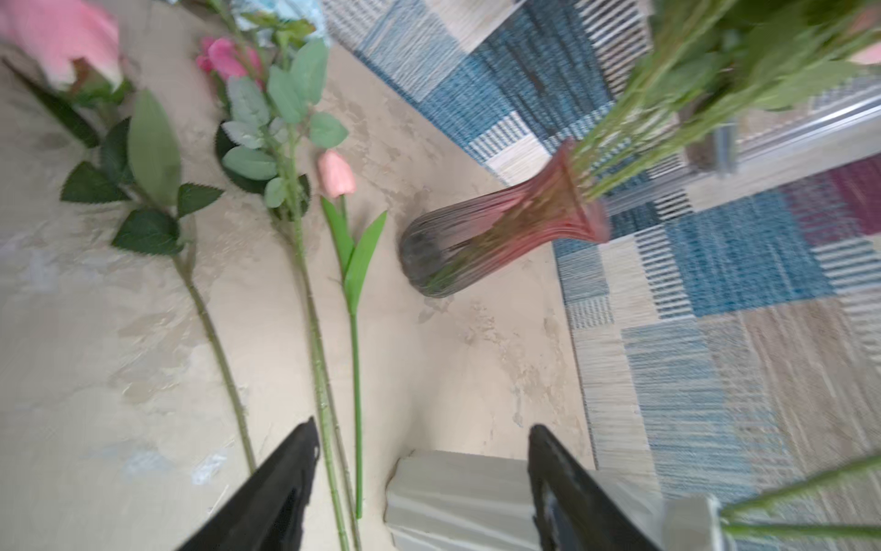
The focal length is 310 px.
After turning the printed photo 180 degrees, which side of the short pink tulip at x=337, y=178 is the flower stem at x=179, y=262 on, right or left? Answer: right
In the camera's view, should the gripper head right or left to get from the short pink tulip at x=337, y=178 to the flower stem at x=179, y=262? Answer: left
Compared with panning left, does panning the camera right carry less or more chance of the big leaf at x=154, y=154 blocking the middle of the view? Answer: less
